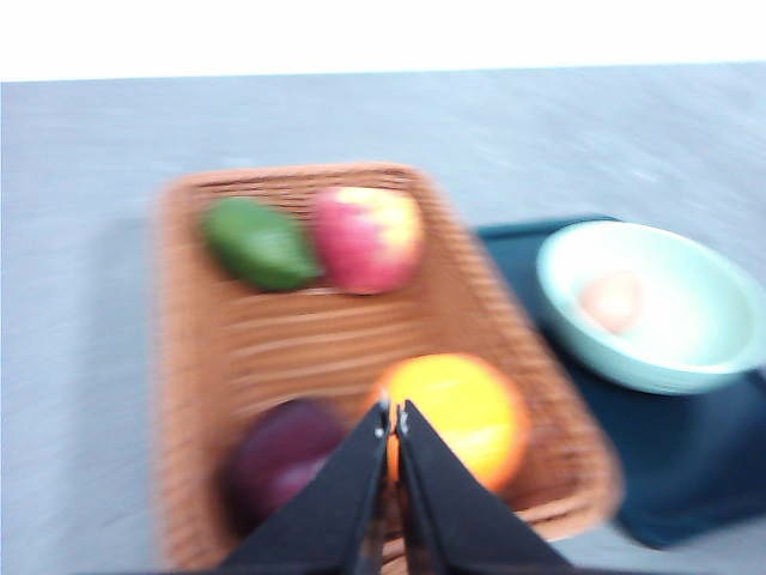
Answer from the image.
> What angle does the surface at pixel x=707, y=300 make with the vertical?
Approx. 26 degrees.
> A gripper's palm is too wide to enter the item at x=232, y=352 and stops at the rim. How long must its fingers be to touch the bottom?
Approx. 54 millimeters.
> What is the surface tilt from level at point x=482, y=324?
Approx. 67 degrees.
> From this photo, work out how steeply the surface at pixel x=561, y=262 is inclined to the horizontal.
Approx. 61 degrees.
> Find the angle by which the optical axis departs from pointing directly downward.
Approx. 46 degrees.
